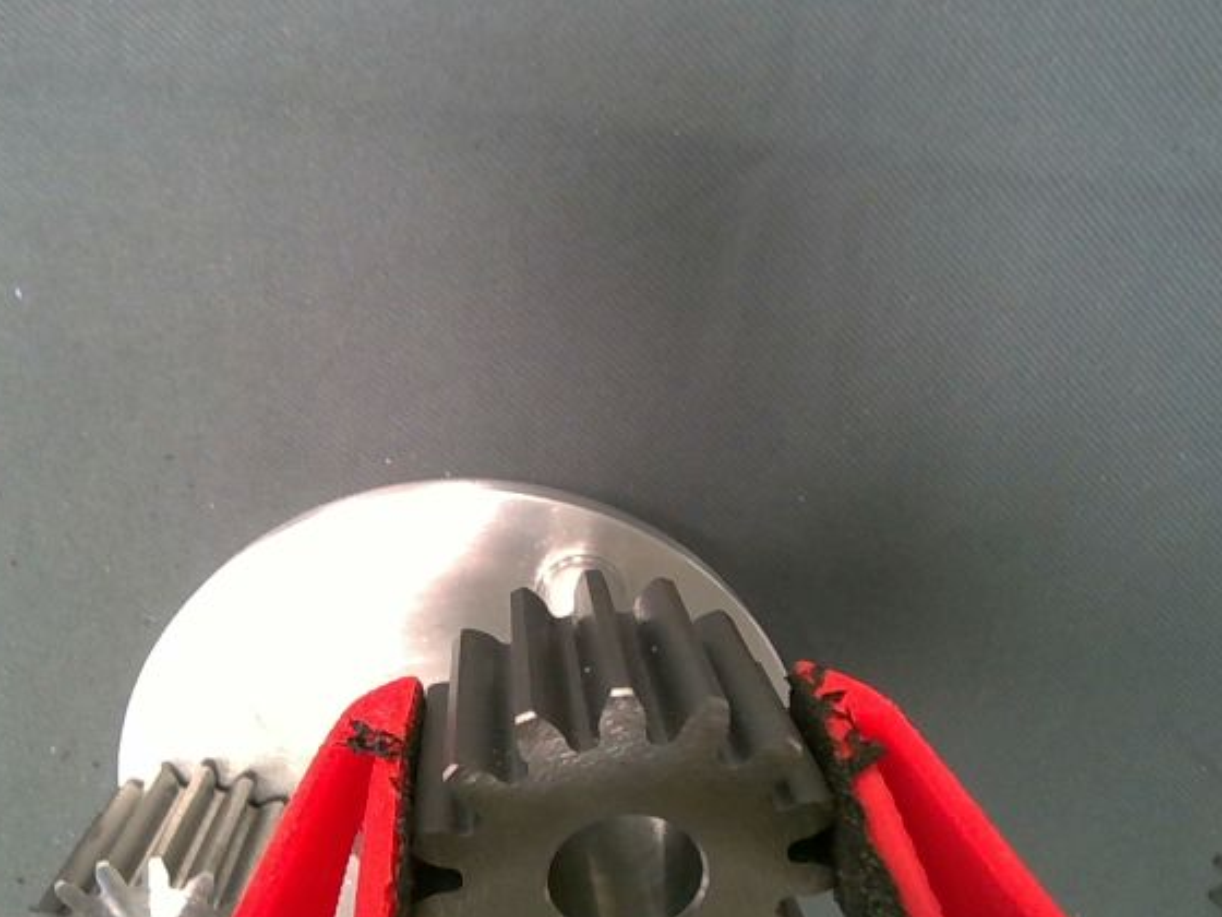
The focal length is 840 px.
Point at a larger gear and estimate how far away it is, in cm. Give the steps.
Pixel: (623, 791)
Endpoints: (417, 790), (825, 790)
Apparent span = 825 - 417 = 408 px
Real span ~ 3.9 cm
Distance from the camera = focal length * real span / apparent span = 840 * 3.9 / 408 = 8.0 cm
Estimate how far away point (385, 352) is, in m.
0.149
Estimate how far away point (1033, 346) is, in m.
0.153
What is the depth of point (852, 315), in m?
0.150
